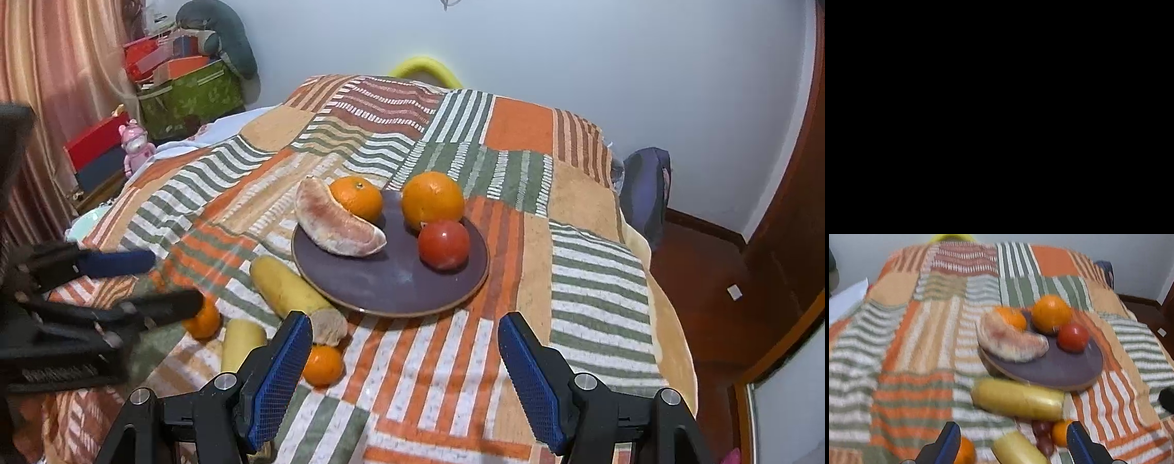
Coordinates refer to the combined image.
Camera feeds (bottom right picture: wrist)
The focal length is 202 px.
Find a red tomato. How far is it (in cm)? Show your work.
Position in the image: (1072, 337)
Edge pixels: (1057, 332), (1087, 343)
Size in pixels = sqrt((1087 - 1057)**2 + (343 - 332)**2) = 32 px
True size ~ 5.0 cm
Distance from the camera = focal length * true size / size in pixels = 202 * 5.0 / 32 = 31.6 cm
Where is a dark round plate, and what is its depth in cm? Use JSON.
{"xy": [1060, 369], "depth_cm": 28.5}
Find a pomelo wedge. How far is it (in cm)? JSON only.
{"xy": [1012, 340], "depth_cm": 26.4}
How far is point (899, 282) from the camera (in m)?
0.371
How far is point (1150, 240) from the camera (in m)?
1.172
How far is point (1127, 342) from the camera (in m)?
0.353
